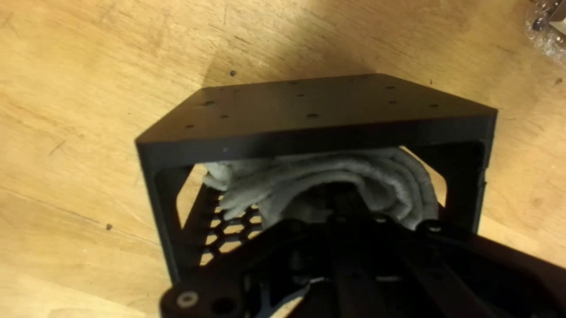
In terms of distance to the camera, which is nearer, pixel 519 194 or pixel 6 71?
pixel 6 71

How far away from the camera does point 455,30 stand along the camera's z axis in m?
0.234

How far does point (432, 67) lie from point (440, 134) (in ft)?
0.476

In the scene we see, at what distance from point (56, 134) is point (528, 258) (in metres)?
0.294

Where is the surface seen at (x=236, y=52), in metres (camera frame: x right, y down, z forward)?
(-0.034, -0.078, 0.232)

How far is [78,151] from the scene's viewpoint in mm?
253

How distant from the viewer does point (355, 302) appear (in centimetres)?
7.5

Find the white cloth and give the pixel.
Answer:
[404, 191]

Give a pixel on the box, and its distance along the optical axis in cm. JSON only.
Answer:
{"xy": [315, 104], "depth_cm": 15.5}

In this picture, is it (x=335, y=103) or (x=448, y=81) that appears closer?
(x=335, y=103)

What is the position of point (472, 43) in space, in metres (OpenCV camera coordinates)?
(0.138, -0.086, 0.238)

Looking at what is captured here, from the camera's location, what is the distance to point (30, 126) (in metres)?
0.244

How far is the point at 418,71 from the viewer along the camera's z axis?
0.797 ft

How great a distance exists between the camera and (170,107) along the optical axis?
24.4 centimetres

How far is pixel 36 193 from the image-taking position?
26.5cm

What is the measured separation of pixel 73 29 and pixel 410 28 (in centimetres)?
23.5

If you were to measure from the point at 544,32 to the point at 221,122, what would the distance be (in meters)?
0.250

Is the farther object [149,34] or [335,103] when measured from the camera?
[149,34]

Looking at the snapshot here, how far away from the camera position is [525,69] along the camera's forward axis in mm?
246
